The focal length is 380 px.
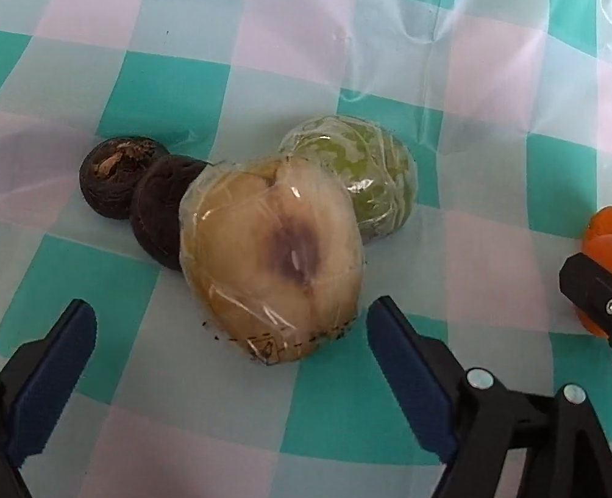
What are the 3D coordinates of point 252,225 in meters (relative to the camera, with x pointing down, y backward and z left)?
(-0.006, -0.102, 0.015)

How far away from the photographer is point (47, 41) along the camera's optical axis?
140mm

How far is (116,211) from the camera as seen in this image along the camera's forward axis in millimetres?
137

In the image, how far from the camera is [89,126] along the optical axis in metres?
0.15

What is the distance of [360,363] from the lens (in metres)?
0.13

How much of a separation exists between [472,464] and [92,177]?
15.5 centimetres

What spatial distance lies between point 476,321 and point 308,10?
0.541 feet

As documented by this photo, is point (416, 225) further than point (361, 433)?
Yes

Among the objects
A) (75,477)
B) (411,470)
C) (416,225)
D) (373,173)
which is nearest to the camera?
(75,477)

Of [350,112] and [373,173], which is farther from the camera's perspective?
[350,112]

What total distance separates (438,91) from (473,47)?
0.110ft

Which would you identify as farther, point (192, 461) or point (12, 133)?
point (12, 133)

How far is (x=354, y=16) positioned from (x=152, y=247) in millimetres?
148

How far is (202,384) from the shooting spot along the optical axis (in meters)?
0.12

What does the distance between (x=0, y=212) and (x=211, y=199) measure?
11.9 centimetres

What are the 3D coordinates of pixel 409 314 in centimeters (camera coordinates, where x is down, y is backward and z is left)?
(2.6, -14.2, -4.1)

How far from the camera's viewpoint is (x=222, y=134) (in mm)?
173

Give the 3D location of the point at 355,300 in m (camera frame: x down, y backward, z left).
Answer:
(0.017, -0.126, -0.017)

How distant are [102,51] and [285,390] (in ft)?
0.60

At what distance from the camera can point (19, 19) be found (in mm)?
132

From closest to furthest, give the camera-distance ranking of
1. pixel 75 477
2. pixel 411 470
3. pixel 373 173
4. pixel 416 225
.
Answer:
pixel 75 477
pixel 411 470
pixel 373 173
pixel 416 225

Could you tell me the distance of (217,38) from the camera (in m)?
0.17

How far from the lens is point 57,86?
13.9 cm
